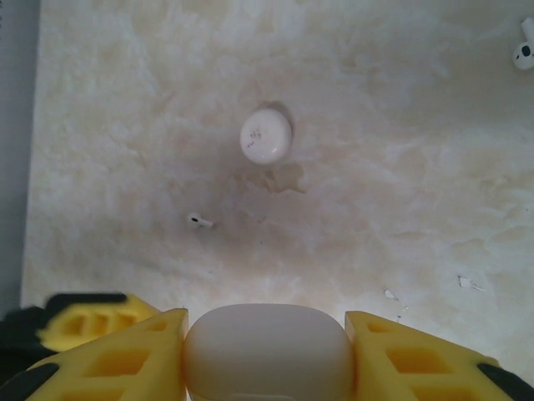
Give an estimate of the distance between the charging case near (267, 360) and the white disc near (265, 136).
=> 22.8 cm
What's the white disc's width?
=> 4.8 cm
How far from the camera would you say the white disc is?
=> 28.3 cm
